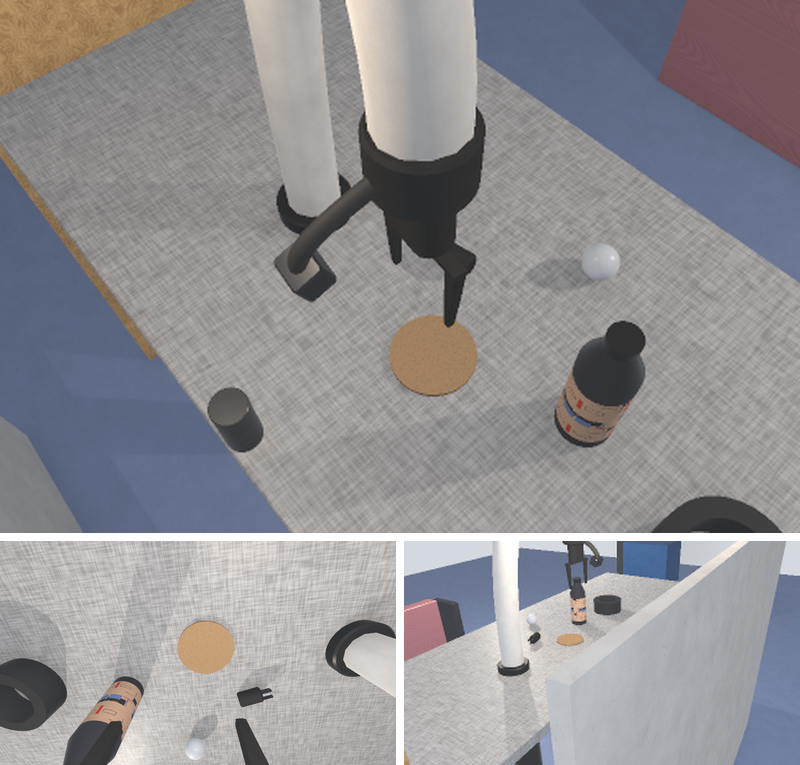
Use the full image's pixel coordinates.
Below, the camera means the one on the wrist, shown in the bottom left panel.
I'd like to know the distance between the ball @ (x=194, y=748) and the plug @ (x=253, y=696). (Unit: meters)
0.151 meters
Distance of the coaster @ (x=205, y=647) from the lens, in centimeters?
27.7 centimeters
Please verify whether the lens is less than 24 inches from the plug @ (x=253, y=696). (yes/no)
yes
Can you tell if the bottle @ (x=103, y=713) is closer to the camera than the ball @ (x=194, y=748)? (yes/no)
yes
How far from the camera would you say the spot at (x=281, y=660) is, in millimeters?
291 millimeters
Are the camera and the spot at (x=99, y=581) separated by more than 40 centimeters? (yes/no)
no
